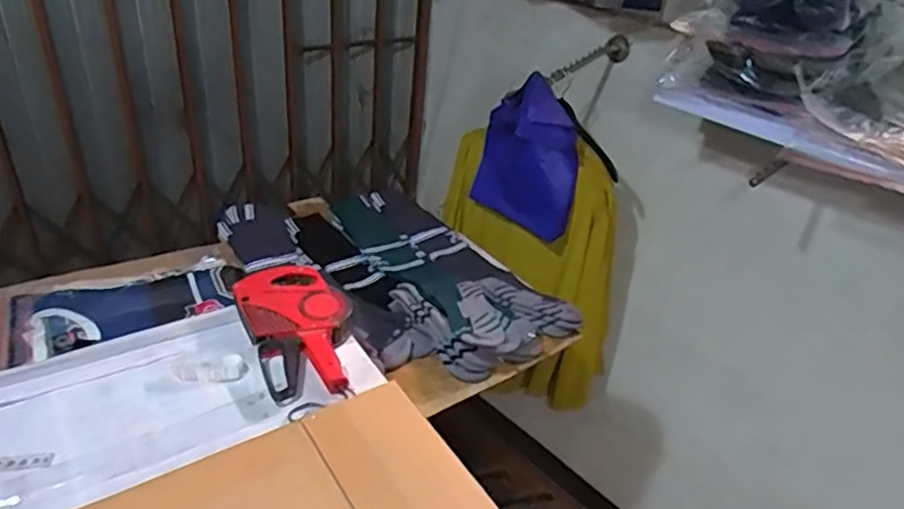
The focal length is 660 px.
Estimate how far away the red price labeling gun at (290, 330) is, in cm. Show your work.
Edges: (285, 264), (285, 403)
True span: about 18.4 cm
Span in pixels = 403 - 264 = 139 px
Depth = focal length * true span / span in pixels = 660 * 18.4 / 139 = 87.4 cm
